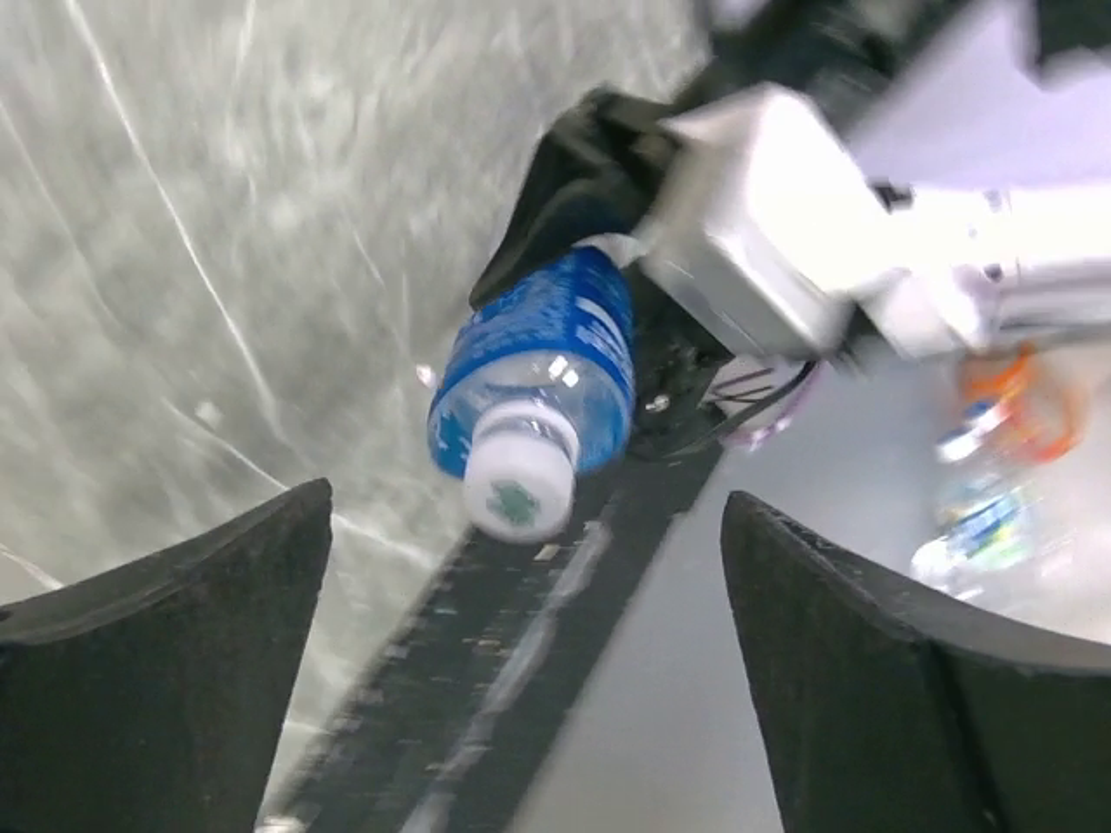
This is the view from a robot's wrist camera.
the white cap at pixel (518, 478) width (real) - 2.9 centimeters
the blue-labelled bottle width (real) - 6.5 centimeters
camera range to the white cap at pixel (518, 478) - 17.9 centimeters
